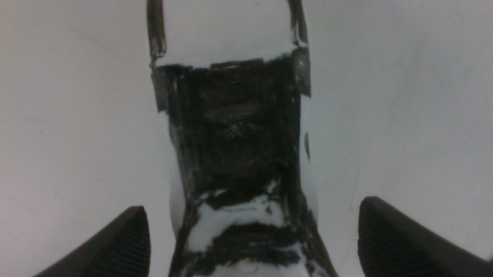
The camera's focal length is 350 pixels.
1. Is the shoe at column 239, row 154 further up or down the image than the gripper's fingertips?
Up.
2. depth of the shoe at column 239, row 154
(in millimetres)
87 mm.
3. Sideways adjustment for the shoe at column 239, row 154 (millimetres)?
Left 7 mm.
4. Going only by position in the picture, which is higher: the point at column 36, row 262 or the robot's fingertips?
The robot's fingertips.
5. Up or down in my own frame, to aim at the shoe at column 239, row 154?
Up.
